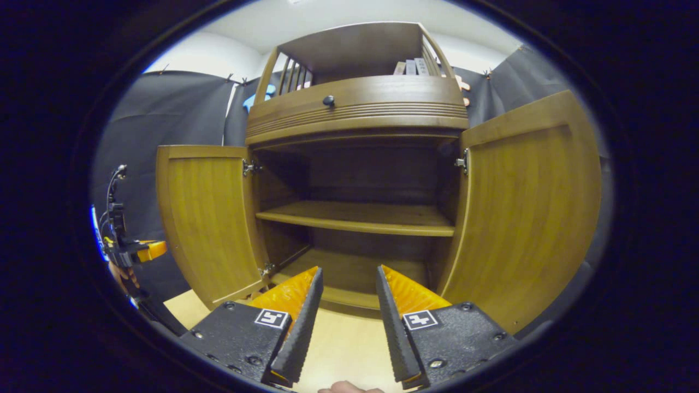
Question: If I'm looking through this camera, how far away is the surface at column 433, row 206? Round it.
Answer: It's 54 cm away.

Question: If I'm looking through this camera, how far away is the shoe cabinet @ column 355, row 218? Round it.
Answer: It's 42 cm away.

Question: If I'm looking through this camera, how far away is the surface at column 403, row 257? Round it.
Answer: It's 67 cm away.

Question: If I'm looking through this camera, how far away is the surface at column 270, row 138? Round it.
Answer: It's 37 cm away.

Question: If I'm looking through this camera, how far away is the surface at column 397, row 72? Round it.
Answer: It's 47 cm away.

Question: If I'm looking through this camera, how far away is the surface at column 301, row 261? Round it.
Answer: It's 67 cm away.

